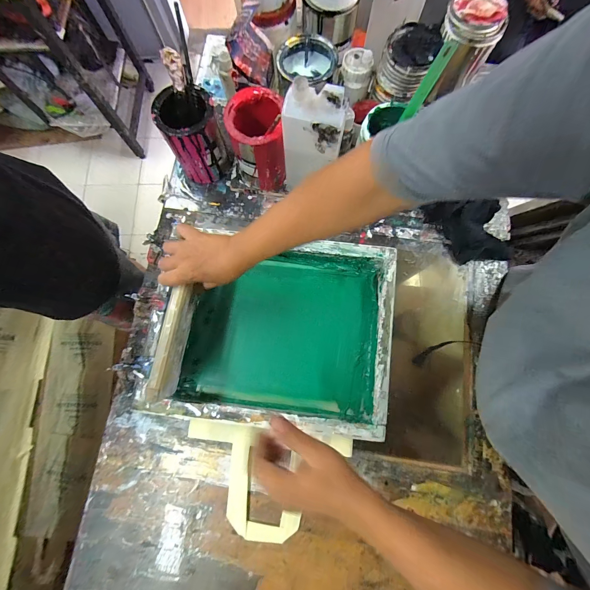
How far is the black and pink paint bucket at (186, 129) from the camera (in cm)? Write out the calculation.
Opposite edges: (169, 85), (218, 182)
Physical size ≈ 21.6 cm
Size in pixels = √((218 − 169)² + (182 − 85)²) = 109 px
Focal length ≈ 270 px
Depth = focal length × physical size ÷ size in pixels = 270 × 21.6 ÷ 109 = 53.5 cm
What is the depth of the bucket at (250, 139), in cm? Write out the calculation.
Opposite edges: (256, 86), (261, 190)
Physical size ≈ 20.3 cm
Size in pixels = √((261 − 256)² + (190 − 86)²) = 104 px
Depth = focal length × physical size ÷ size in pixels = 270 × 20.3 ÷ 104 = 52.7 cm
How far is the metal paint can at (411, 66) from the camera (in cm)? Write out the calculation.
Opposite edges: (425, 24), (380, 101)
Physical size ≈ 17.3 cm
Size in pixels = √((425 − 380)² + (101 − 24)²) = 89 px
Depth = focal length × physical size ÷ size in pixels = 270 × 17.3 ÷ 89 = 52.5 cm
